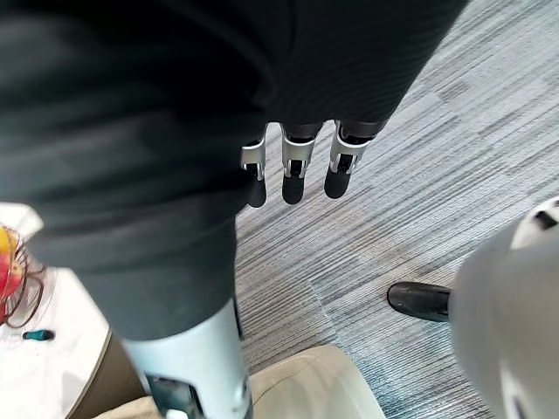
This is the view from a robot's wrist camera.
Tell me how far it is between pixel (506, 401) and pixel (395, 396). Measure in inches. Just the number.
17.0
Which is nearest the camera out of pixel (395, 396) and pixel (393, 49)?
pixel (393, 49)
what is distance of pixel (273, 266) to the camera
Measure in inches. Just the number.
24.0
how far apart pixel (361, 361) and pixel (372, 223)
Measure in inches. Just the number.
10.9
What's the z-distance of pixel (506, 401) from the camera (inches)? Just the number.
5.6
